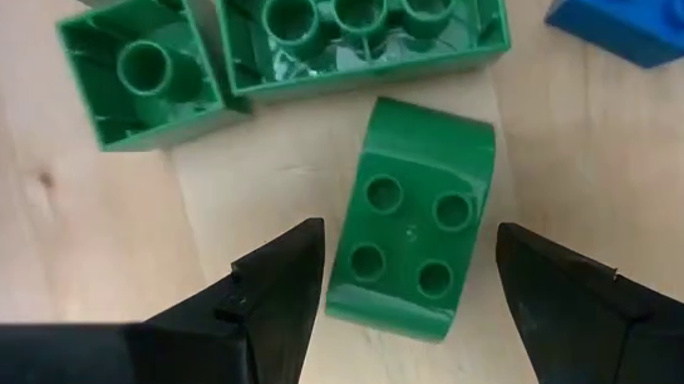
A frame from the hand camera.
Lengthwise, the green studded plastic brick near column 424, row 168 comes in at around 0.058 m.
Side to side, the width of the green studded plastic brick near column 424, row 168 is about 0.032 m.
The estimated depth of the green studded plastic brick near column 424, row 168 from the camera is 0.101 m.
